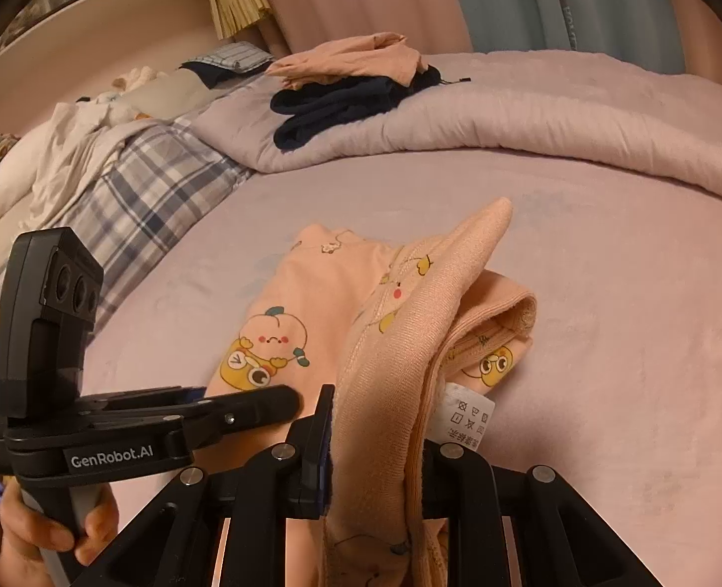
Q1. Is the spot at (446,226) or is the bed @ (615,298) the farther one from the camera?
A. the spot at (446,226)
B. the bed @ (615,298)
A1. A

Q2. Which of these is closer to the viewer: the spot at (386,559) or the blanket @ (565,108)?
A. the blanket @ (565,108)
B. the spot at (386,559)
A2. B

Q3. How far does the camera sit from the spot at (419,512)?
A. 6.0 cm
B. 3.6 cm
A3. A

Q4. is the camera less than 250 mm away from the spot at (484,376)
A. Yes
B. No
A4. A

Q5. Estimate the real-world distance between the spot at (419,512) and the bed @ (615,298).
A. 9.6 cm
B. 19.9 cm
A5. B

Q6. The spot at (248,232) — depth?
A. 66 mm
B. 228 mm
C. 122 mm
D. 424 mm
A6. D

